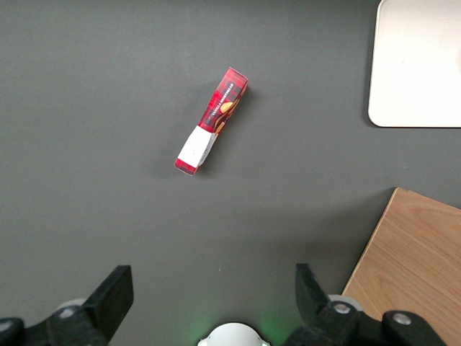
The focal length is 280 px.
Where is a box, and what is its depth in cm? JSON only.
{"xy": [211, 121], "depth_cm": 51.2}
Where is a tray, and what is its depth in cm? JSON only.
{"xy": [413, 86], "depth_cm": 59.4}
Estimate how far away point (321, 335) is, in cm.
8.3
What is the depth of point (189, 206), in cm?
65.4
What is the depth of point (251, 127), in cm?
61.9
